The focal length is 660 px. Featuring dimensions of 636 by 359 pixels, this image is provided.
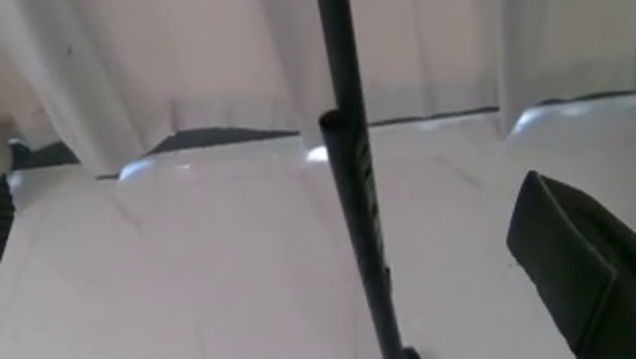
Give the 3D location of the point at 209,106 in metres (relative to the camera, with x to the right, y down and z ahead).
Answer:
(-0.269, -0.179, 1.621)

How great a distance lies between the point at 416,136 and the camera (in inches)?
61.79

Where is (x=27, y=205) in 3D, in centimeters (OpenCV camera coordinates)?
(-74.3, 6.7, 159.7)

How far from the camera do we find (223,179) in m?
1.585

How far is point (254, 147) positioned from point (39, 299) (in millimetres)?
633

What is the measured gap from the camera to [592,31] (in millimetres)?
1450

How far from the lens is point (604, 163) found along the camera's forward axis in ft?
4.699

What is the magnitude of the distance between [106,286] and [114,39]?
0.556 meters

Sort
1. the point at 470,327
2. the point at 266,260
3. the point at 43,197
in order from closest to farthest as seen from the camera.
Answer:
the point at 470,327, the point at 266,260, the point at 43,197

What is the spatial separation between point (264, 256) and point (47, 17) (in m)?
0.680

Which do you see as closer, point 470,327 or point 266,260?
point 470,327

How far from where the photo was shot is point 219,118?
1643 mm

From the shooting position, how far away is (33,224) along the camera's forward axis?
1.586 metres

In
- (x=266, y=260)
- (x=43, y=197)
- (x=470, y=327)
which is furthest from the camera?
(x=43, y=197)

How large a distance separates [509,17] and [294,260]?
640 mm

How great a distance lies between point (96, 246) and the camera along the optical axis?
4.944ft

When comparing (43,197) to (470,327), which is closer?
(470,327)

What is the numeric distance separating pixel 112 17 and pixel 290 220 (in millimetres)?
589

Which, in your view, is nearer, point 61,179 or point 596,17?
point 596,17

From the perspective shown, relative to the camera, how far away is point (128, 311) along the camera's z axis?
1.366 meters

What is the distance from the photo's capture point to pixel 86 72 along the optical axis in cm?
144.5

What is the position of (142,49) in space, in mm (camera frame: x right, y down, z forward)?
(-396, -294, 1464)

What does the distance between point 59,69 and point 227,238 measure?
0.527 meters
